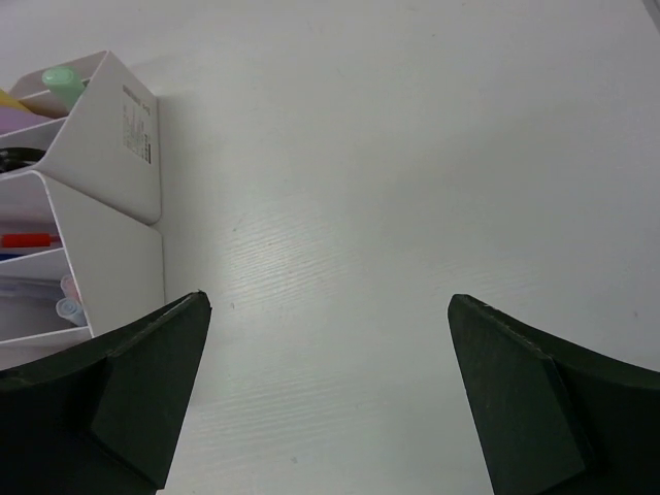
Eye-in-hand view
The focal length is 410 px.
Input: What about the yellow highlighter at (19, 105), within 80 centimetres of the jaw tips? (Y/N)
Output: Y
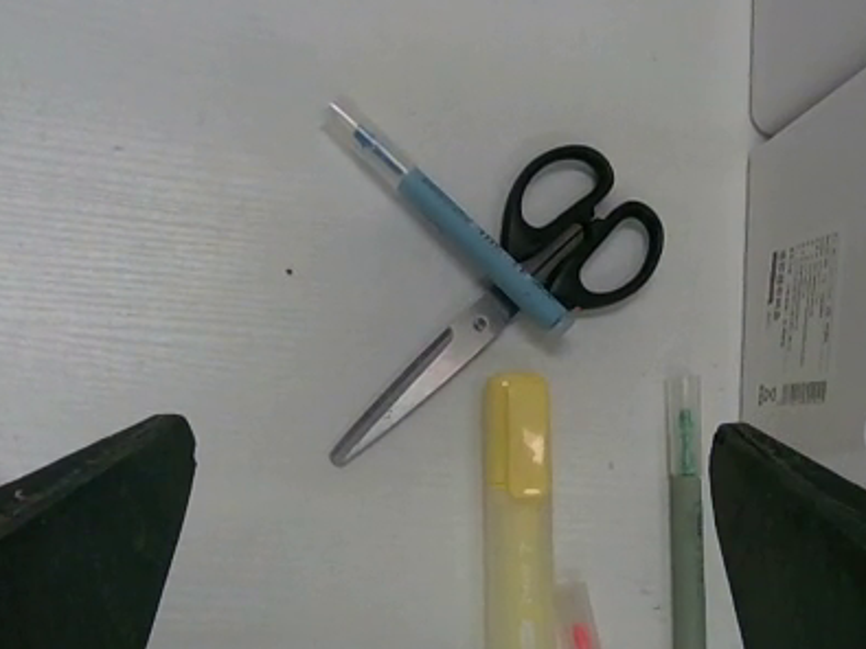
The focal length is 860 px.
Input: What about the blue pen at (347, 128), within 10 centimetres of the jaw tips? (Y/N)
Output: N
